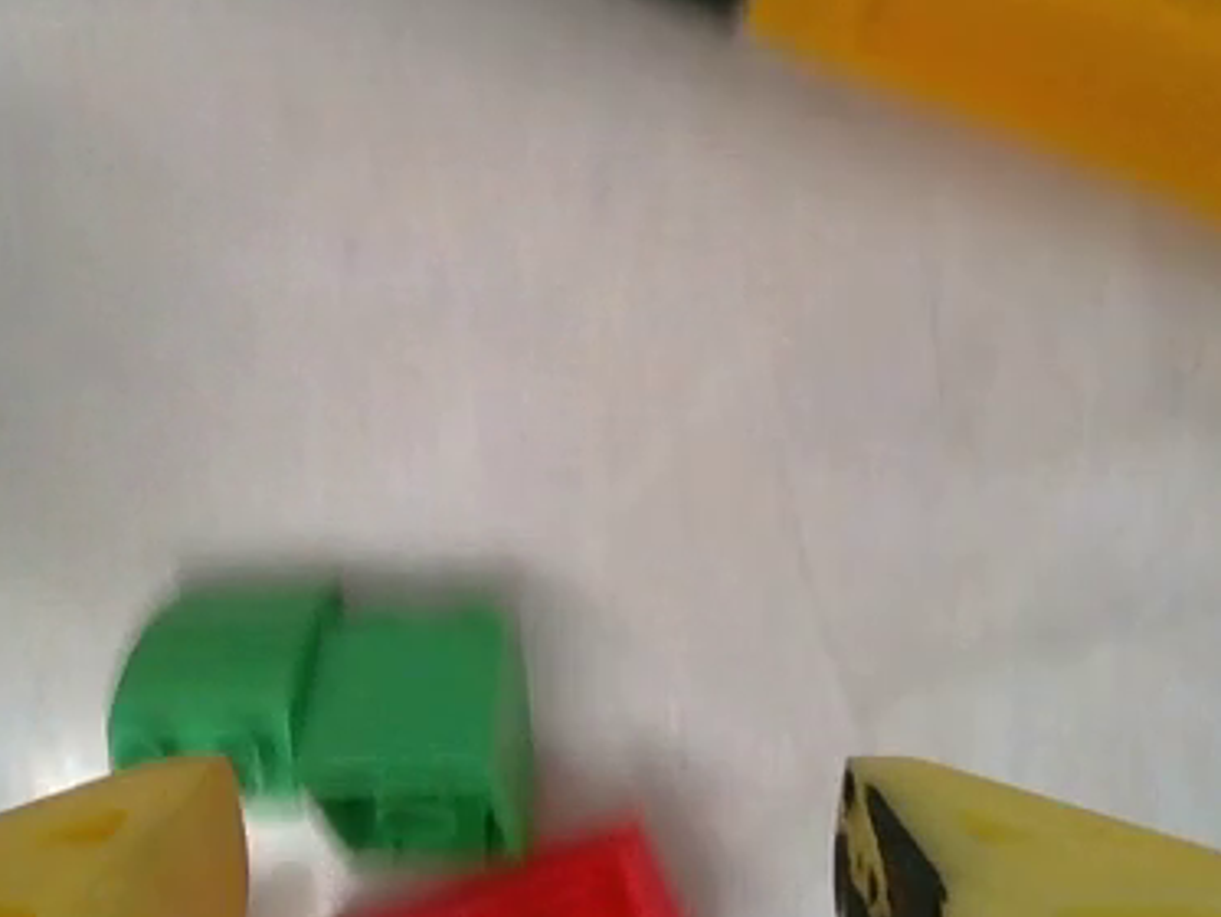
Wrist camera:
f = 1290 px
Prompt: A curtain drawn sideways across the camera's view hides the green brick at pixel <414, 738> sooner than the green lego at pixel <217, 673>. Was it drawn from the right or left?
Response: Right

Prompt: If this image were shown on a transparent display and viewed from its front, is the green brick at pixel <414, 738> to the left or right of the green lego at pixel <217, 673>?
Response: Right

